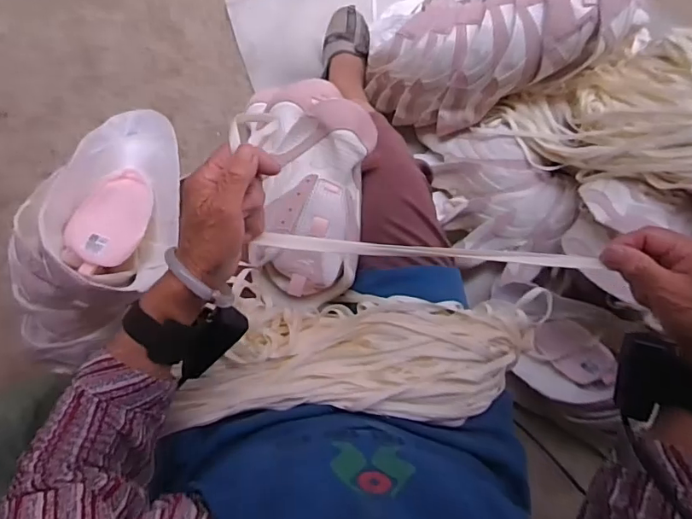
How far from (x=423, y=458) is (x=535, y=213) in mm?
538

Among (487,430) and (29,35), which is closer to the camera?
(487,430)

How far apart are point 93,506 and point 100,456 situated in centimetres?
5.6

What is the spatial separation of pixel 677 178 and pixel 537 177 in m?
0.211

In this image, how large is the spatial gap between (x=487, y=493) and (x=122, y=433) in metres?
0.286

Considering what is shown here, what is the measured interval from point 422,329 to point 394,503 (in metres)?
0.212

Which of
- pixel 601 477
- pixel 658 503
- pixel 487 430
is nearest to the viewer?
pixel 658 503

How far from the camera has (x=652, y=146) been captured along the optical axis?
28.17 inches

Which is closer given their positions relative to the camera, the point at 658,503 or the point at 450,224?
the point at 658,503

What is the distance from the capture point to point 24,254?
0.579m

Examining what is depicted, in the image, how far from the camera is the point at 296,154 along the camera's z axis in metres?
0.561

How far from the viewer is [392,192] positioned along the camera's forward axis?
1.946ft

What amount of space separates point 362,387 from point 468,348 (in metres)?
0.117

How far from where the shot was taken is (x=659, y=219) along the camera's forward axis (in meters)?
0.684

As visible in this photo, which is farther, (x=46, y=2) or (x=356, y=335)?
(x=46, y=2)

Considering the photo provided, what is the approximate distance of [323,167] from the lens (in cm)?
54.8

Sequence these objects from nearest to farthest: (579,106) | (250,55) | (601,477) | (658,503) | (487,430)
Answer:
(658,503)
(601,477)
(487,430)
(579,106)
(250,55)

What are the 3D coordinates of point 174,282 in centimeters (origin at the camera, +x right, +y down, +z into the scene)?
(-13.0, 1.7, 37.7)

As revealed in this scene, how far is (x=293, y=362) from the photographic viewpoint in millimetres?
527

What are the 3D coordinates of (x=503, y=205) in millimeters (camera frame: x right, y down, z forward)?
(253, -88, 849)

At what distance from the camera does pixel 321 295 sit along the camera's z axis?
600 mm

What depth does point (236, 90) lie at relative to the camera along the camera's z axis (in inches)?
39.42

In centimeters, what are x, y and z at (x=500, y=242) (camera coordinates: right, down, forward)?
(25.4, -2.7, 86.5)
